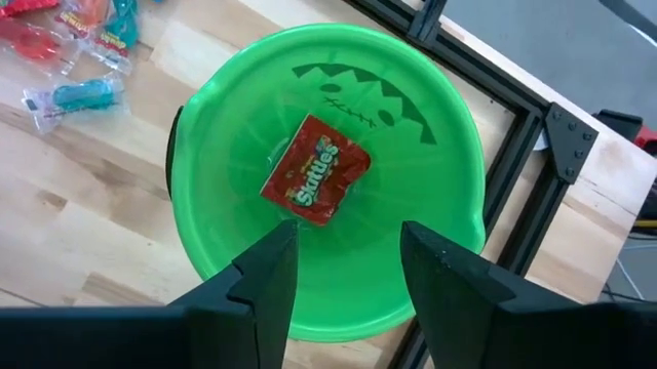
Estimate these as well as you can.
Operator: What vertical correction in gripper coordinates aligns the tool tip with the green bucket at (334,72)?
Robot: 4.7 cm up
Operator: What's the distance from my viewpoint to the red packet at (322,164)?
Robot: around 29.1 cm
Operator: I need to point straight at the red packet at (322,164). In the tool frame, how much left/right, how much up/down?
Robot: 1.4 cm left, 3.2 cm down
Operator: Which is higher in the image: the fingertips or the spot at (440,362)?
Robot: the fingertips
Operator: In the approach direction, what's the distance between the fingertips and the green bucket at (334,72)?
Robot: around 12.5 cm
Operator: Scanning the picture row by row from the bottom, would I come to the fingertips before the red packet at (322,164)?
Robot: yep
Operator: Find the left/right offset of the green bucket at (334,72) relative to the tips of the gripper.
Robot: 0.6 cm left
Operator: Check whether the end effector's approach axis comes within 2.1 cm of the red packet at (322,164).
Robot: nope
